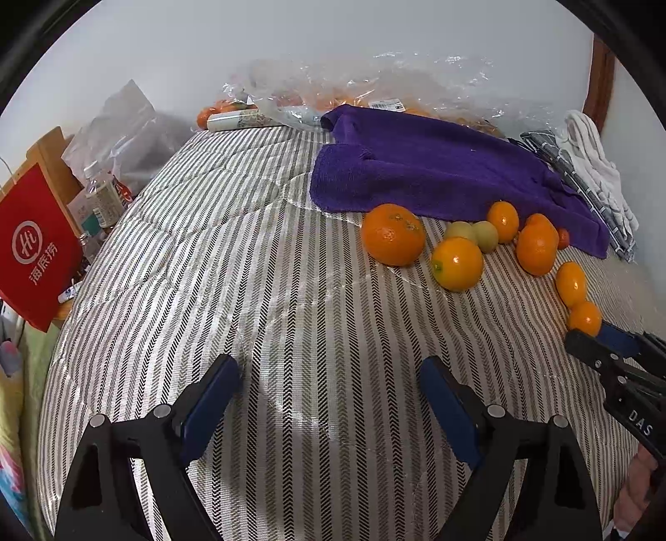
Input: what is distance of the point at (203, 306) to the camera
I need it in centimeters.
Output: 14 cm
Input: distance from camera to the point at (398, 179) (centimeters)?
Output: 17 cm
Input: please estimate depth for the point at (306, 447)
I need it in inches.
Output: 4 in
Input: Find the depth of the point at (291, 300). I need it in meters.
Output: 0.14 m
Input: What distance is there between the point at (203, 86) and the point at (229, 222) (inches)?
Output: 17 in
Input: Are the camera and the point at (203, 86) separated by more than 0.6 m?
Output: Nope
